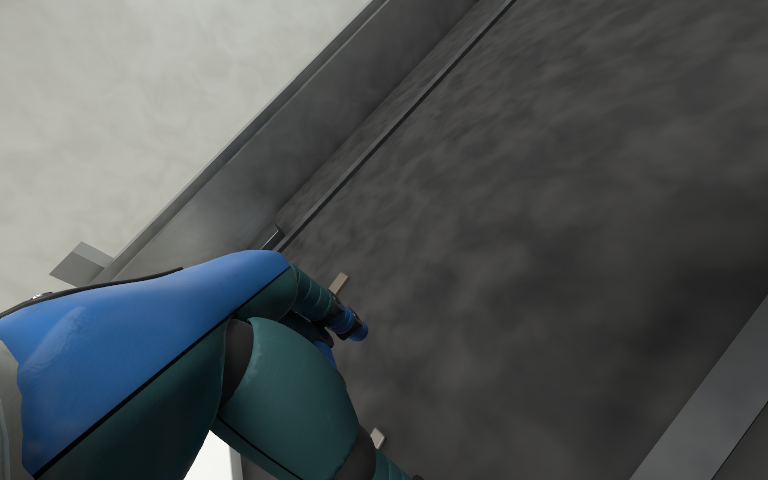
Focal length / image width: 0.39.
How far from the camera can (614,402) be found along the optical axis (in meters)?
0.182

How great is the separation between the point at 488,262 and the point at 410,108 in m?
0.414

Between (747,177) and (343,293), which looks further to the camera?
(343,293)

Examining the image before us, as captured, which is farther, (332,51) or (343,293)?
(332,51)

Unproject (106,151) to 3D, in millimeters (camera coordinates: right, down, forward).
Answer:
(-3165, -1009, 3629)

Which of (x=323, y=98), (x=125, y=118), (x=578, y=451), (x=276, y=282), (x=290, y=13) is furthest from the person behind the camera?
(x=290, y=13)

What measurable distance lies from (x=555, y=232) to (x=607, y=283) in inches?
2.42

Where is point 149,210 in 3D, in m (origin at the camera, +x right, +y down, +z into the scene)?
(-2.954, -0.372, 4.008)

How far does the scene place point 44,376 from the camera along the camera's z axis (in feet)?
0.147

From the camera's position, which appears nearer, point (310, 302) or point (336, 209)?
point (310, 302)

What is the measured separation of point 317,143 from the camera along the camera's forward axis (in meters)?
0.710

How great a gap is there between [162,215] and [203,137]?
4.042 m

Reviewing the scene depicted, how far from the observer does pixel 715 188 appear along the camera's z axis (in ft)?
0.715

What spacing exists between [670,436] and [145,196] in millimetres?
4930

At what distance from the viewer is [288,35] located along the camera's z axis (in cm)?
408.9

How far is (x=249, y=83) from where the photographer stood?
406.2 centimetres

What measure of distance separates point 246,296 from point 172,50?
15.610ft

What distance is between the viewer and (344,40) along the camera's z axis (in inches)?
27.32

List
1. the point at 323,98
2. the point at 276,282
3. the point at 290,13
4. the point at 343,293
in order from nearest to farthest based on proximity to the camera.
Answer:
1. the point at 276,282
2. the point at 343,293
3. the point at 323,98
4. the point at 290,13

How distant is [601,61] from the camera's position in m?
0.369

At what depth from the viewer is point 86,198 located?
12.082 feet

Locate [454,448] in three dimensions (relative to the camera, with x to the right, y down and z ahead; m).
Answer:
(0.048, 0.142, 0.217)

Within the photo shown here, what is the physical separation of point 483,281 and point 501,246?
3.9cm
